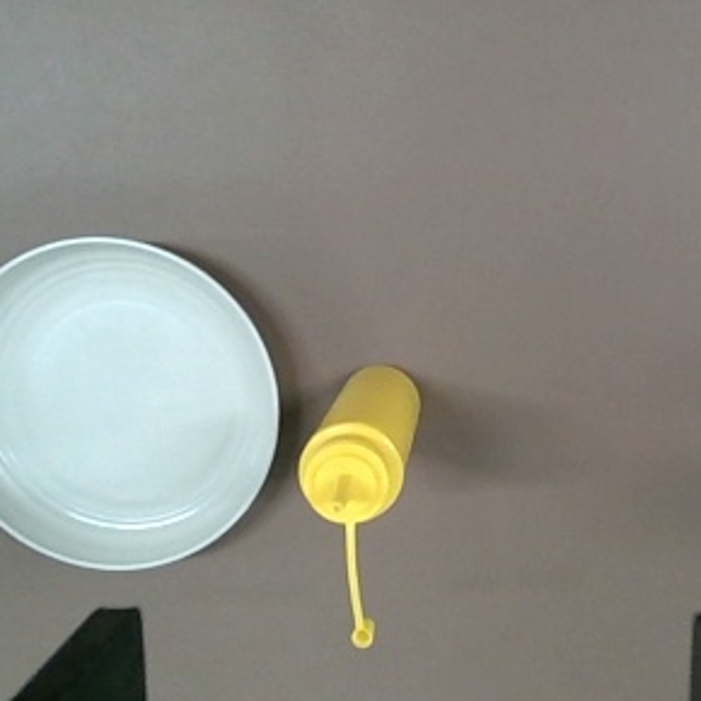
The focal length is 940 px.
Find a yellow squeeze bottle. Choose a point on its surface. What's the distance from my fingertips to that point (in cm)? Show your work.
Where the fingertips would meet: at (425, 634), depth ≈ 16.4 cm
Yellow squeeze bottle: at (354, 458), depth ≈ 41.2 cm
Forward = object depth - fingertip depth = 41.2 - 16.4 = 24.8 cm
Right of the fingertips ≈ -4.8 cm
Down from the fingertips ≈ 1.3 cm
Total distance = √(forward² + right² + down²) = √(24.8² + (-4.8)² + 1.3²) = 25.3 cm
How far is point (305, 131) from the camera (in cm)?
54.1
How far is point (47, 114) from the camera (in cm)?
54.1
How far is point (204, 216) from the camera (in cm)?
54.8
